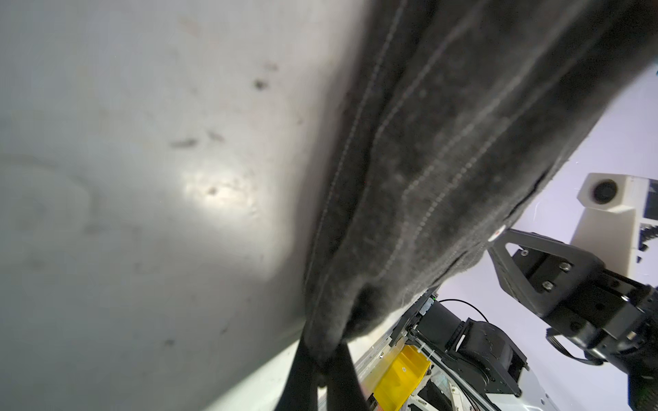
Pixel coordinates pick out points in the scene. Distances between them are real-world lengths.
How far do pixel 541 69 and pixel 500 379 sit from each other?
0.433 metres

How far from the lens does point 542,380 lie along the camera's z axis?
23.05 inches

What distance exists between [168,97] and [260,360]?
0.283 ft

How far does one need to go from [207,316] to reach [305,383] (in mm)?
33

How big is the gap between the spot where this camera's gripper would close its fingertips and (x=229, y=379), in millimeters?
35

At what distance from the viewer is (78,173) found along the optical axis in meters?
0.027

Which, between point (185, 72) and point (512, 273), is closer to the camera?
point (185, 72)

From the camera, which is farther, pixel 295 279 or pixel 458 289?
pixel 458 289

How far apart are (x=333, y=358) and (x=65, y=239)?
0.229ft

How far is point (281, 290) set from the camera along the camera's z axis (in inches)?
2.78

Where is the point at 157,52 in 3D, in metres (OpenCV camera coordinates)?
(-0.019, -0.016, 0.027)

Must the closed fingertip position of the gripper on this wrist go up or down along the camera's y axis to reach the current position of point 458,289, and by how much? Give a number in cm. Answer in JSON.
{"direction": "down", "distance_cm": 19.4}

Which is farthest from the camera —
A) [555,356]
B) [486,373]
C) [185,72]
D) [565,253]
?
[555,356]

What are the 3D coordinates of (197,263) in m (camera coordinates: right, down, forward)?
(-0.024, 0.011, 0.043)

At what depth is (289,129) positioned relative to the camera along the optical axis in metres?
0.040

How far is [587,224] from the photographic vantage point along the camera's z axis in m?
0.225

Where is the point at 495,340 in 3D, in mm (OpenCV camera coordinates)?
(276, 206, 370)

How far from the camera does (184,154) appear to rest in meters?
0.033

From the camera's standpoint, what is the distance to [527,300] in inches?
8.58

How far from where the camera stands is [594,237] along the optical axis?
0.220 meters

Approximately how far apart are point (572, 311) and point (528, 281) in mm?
36

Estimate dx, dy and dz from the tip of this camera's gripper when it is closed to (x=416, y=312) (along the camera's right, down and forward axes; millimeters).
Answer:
(163, 128, 309)

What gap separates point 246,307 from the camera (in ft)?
0.204

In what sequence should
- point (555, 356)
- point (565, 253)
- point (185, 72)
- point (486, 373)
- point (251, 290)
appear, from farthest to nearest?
point (555, 356) > point (486, 373) > point (565, 253) > point (251, 290) > point (185, 72)

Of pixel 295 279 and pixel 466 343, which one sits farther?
pixel 466 343

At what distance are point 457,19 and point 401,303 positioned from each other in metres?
0.080

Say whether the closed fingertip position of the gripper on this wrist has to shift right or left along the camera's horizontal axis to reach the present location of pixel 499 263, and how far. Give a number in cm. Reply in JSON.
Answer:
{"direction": "right", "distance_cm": 17.5}
